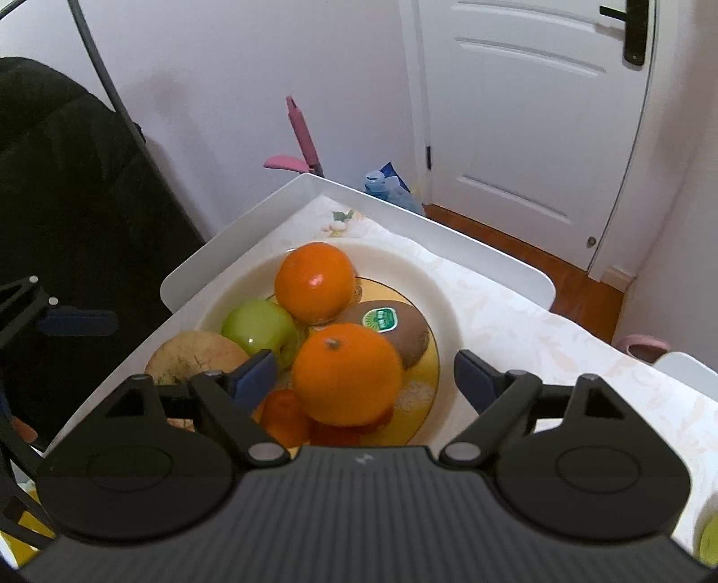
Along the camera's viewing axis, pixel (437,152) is 1.260 meters out.
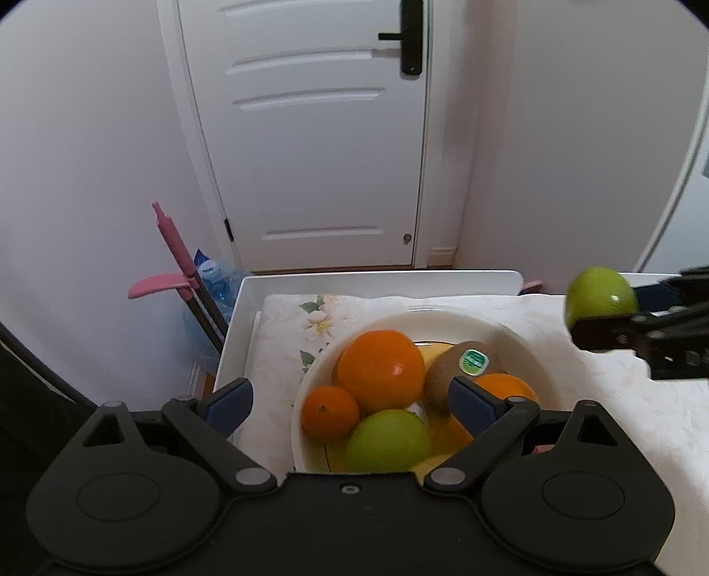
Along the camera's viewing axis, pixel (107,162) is 0.574 meters out.
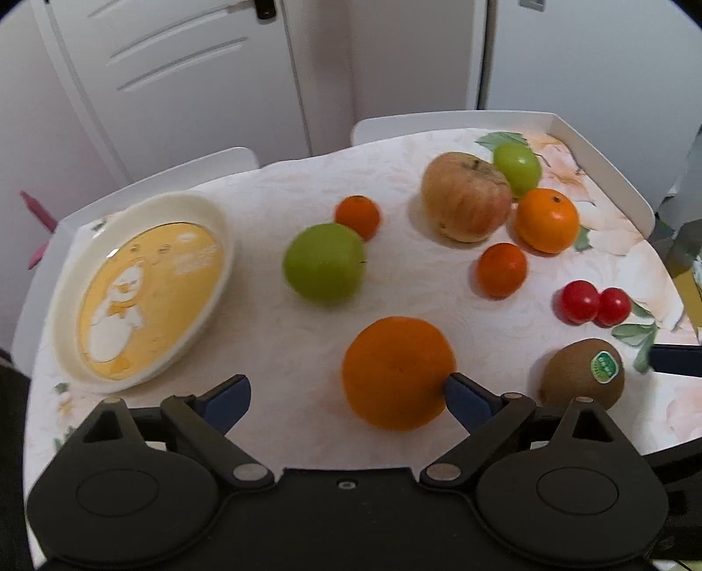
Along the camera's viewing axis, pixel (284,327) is 0.222 meters out.
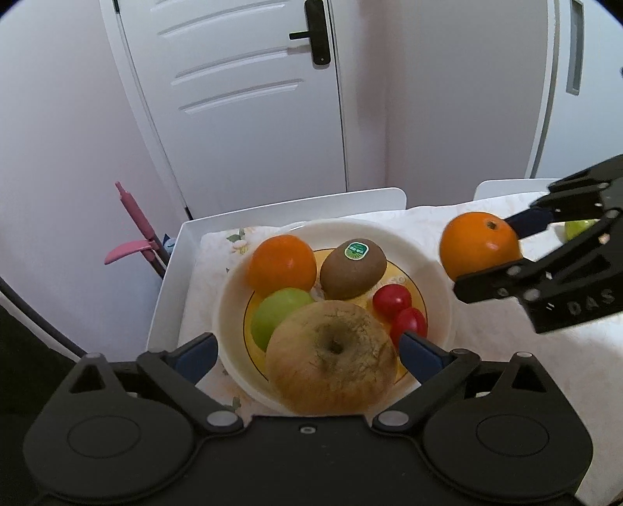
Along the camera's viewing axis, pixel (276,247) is 0.246 meters out.
